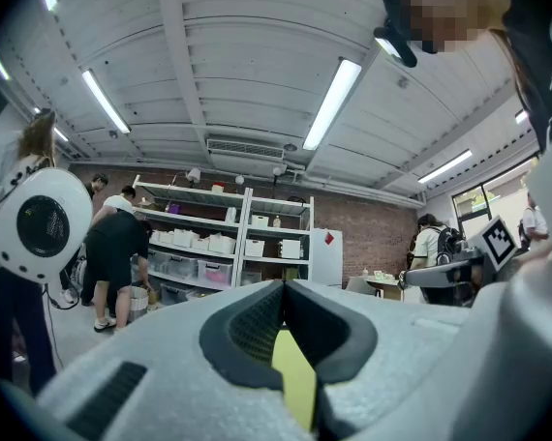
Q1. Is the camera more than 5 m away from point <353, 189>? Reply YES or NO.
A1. NO.

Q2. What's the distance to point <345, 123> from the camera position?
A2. About 1.73 m.

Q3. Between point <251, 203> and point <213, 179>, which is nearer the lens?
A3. Point <251, 203>.

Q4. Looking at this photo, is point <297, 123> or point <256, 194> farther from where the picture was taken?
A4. Point <256, 194>.

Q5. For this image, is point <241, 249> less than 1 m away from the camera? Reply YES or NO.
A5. NO.

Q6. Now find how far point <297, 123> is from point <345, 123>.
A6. About 0.71 m.

